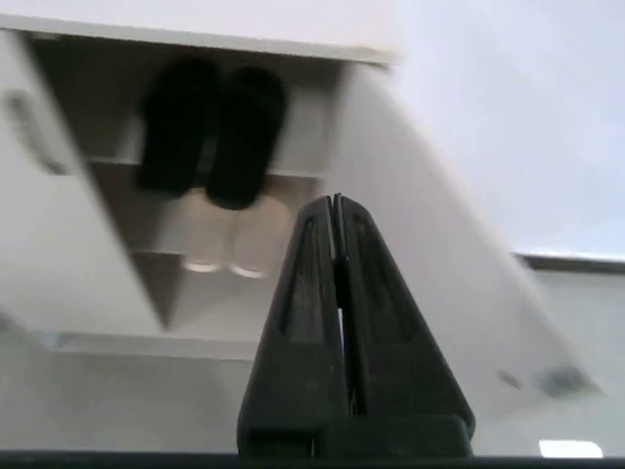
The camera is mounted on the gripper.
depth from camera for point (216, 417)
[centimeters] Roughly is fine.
90
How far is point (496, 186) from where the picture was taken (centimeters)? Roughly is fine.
80
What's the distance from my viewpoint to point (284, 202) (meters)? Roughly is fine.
0.75
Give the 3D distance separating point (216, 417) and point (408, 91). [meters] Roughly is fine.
0.75
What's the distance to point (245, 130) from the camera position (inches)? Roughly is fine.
21
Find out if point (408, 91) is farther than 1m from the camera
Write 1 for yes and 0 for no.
0
